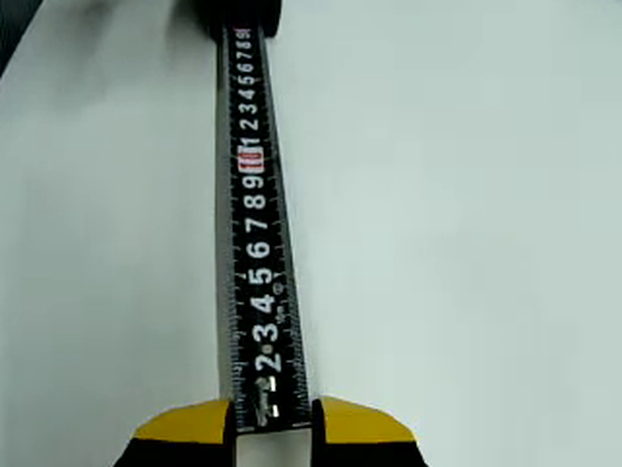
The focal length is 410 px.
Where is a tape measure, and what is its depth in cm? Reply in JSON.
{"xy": [254, 250], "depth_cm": 14.9}
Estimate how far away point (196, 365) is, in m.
0.137
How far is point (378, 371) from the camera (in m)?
0.134
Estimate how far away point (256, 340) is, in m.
0.124
